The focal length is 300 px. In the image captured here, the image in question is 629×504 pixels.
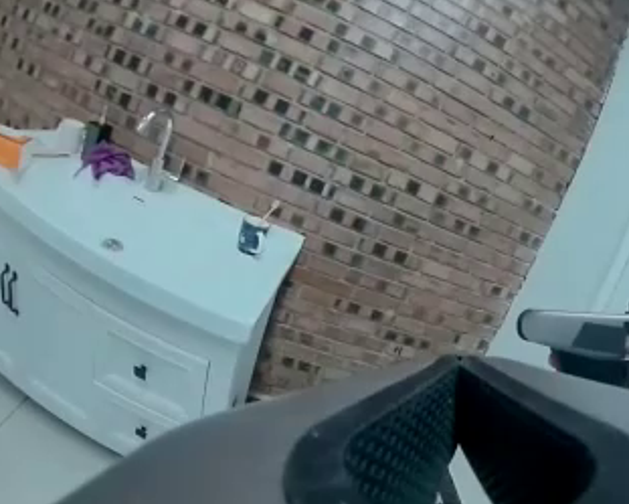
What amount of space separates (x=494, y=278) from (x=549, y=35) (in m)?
0.971

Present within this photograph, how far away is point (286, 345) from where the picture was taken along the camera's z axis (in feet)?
3.977

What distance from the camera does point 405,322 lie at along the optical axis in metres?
1.122

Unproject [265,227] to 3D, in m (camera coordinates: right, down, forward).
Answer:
(-0.135, -0.066, 0.902)

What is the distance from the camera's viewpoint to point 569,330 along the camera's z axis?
16.2 cm

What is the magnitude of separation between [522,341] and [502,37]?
3.701ft

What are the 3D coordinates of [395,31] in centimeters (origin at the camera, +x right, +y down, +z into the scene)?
(20.2, -69.8, 80.7)

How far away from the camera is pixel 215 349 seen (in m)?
0.658

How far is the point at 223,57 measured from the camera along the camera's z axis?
0.921 m

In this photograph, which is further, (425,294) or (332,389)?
(425,294)

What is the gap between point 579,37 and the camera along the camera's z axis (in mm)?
663

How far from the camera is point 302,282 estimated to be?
3.666ft

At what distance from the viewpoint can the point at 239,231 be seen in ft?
3.016

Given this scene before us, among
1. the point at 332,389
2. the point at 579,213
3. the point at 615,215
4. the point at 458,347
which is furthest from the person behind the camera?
the point at 458,347

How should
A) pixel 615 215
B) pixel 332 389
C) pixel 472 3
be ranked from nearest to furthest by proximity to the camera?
pixel 332 389
pixel 615 215
pixel 472 3

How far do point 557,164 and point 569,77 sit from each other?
1.157 ft

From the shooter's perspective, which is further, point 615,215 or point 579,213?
point 579,213

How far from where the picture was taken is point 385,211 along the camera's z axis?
3.269ft

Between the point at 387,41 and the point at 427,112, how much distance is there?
26.8 cm

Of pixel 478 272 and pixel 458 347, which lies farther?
pixel 458 347

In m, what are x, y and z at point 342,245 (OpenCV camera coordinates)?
(0.092, -0.019, 1.054)

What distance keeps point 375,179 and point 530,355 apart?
0.830m

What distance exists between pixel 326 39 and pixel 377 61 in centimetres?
17.6
